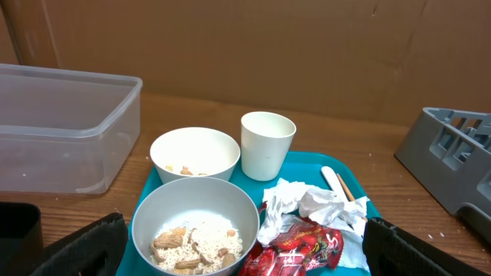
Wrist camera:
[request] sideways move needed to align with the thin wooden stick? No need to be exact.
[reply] 15 cm to the right or so.
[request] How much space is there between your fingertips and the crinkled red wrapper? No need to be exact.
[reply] The crinkled red wrapper is 14 cm away.
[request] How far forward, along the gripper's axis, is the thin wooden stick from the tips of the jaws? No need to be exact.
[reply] 24 cm more.
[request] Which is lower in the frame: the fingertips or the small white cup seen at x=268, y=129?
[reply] The fingertips are lower in the frame.
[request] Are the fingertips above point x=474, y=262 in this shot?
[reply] Yes.
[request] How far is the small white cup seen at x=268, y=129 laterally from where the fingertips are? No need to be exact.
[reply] Estimate: 3 cm to the right.
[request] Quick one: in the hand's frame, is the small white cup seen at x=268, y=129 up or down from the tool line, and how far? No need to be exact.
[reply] Move 8 cm down.
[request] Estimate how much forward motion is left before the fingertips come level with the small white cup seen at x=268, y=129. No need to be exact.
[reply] That'd be 28 cm.
